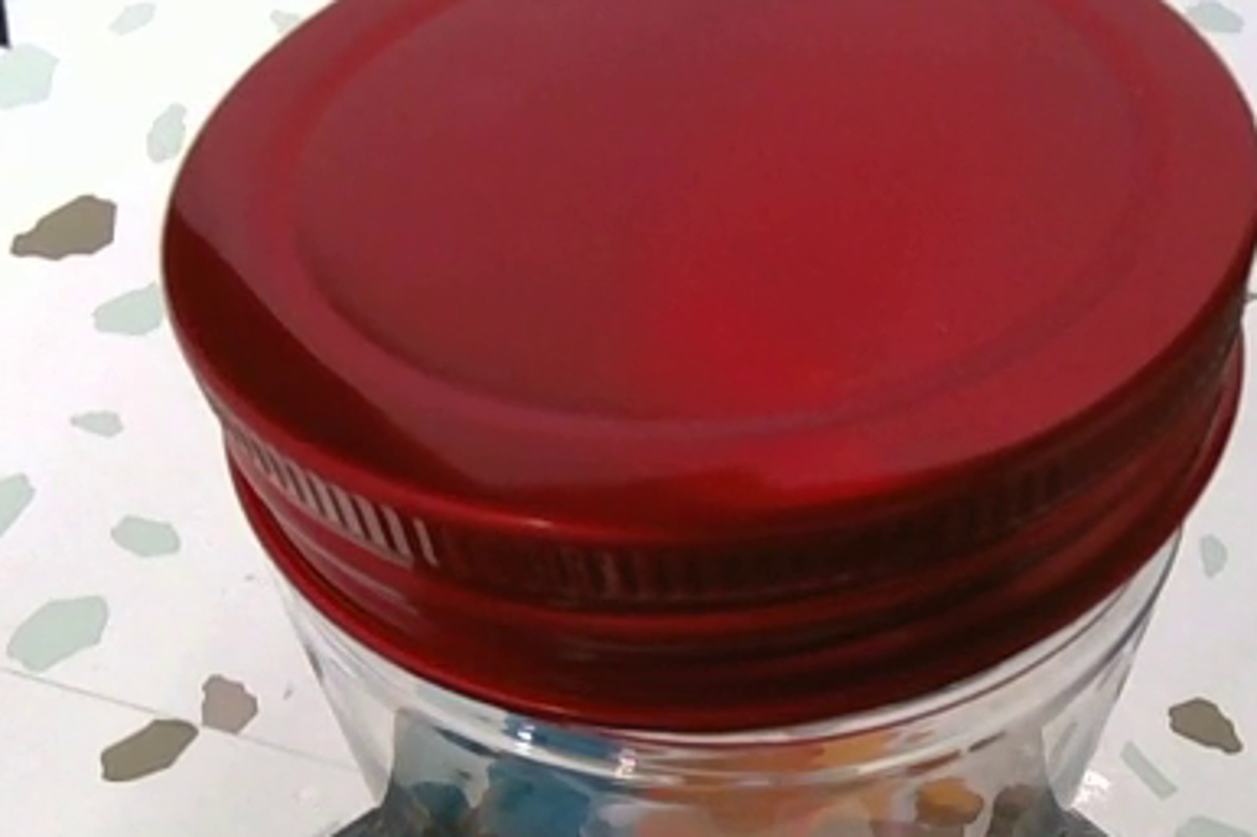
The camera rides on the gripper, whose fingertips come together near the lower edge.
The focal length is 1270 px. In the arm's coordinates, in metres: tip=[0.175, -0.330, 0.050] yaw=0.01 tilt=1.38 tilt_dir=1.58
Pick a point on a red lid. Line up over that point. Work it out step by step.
Red lid: at (705, 297)
Where the gripper would land: (732, 819)
Offset right in the picture ≈ -0.002 m
Offset up in the picture ≈ -0.009 m (as if seen from straight overhead; perspective puts the point's pixel above the landing spot)
Picture right, in the arm's axes = (cos(yaw), sin(yaw)) = (cos(0.01), sin(0.01)) = (1.000, 0.010)
Picture up, in the arm's axes = (-sin(yaw), cos(yaw)) = (-0.010, 1.000)
Move = offset right · picture right + offset up · picture up = -0.002 · (1.000, 0.010) + (-0.009) · (-0.010, 1.000) = (-0.002, -0.009) m
Target = tip + move = (0.175, -0.330) + (-0.002, -0.009) = (0.173, -0.339) m
Length of the move = √((-0.002)² + (-0.009)²) = 0.009 m
Lined up already (within 0.02 m)? 0.009 < 0.02, so yes
